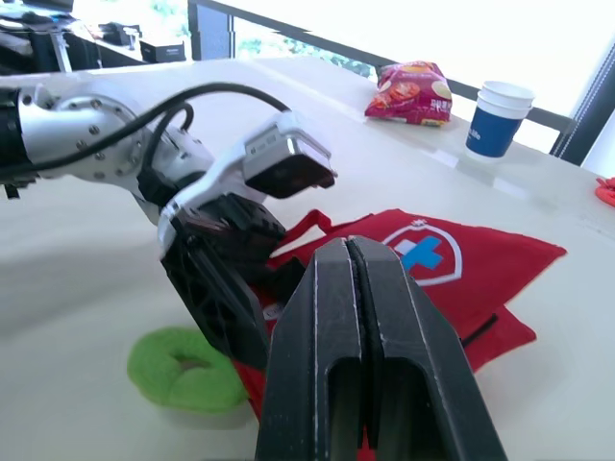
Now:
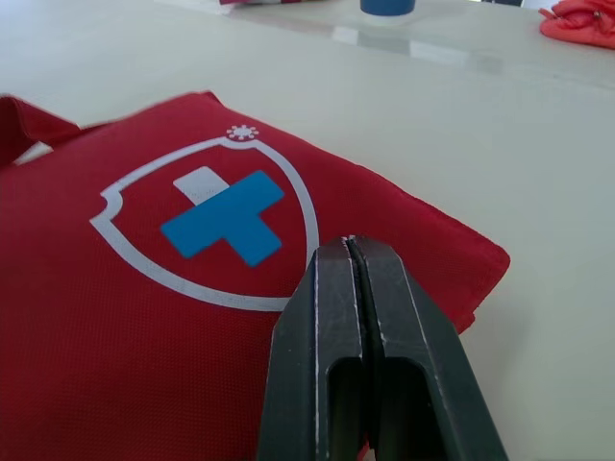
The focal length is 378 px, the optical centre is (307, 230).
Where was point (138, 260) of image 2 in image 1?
hidden
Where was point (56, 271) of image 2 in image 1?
hidden
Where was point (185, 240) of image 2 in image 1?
hidden
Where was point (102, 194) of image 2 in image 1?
hidden
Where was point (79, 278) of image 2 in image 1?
hidden
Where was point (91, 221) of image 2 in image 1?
hidden
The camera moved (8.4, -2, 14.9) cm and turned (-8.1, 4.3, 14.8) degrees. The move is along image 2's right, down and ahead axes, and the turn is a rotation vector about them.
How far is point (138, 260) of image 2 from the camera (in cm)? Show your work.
In image 1: hidden, so can't triangulate
Depth by eye ≈ 10.7 cm
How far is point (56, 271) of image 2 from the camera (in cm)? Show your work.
In image 1: hidden, so can't triangulate
Depth by eye ≈ 10.7 cm
